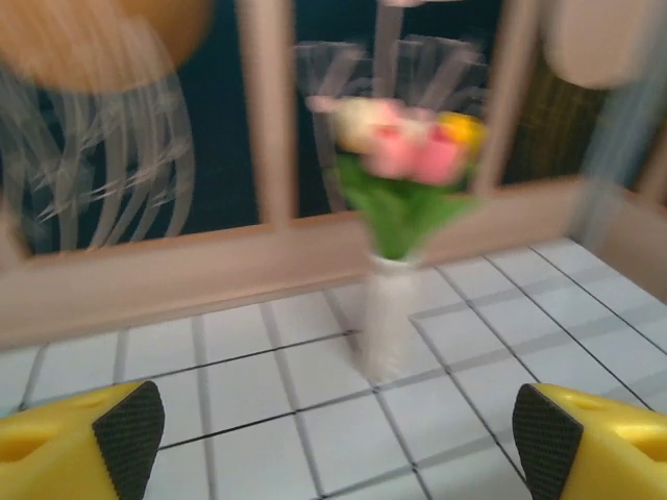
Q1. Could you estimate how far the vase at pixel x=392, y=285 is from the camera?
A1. 16.7 inches from the camera.

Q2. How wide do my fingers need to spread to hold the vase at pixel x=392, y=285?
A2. My estimate is 2.1 inches.

